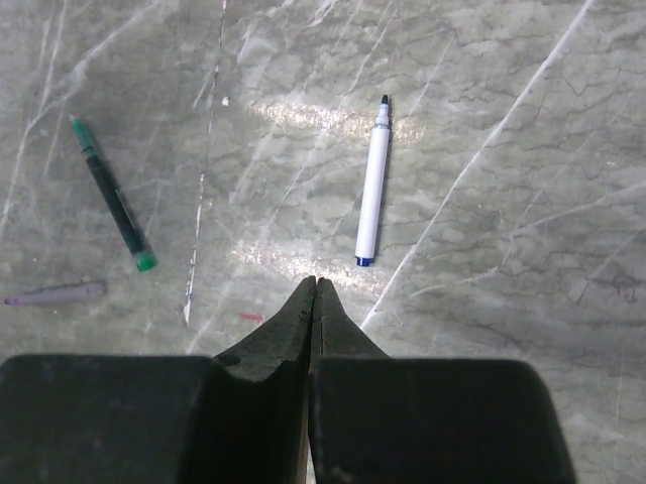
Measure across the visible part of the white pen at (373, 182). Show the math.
True size ≈ 8.9 cm
Edge pixels: (363, 266), (385, 94)
Size in the image = √((385 − 363)² + (266 − 94)²) = 173 px
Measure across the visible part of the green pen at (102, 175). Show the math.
True size ≈ 11.9 cm
Edge pixels: (73, 116), (149, 268)
Size in the image = √((149 − 73)² + (268 − 116)²) = 170 px
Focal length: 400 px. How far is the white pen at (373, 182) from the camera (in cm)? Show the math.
Distance = focal length × true size / size in the image = 400 × 8.9 / 173 = 20.6 cm
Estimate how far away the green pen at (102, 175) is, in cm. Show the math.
Distance = focal length × true size / size in the image = 400 × 11.9 / 170 = 28.0 cm
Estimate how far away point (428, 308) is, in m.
0.207
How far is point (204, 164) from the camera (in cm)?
24.4
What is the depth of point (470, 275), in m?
0.198
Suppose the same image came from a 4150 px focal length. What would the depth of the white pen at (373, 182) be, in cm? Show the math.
Distance = focal length × true size / size in the image = 4150 × 8.9 / 173 = 213.5 cm
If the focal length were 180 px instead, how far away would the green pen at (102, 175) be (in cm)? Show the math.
Distance = focal length × true size / size in the image = 180 × 11.9 / 170 = 12.6 cm
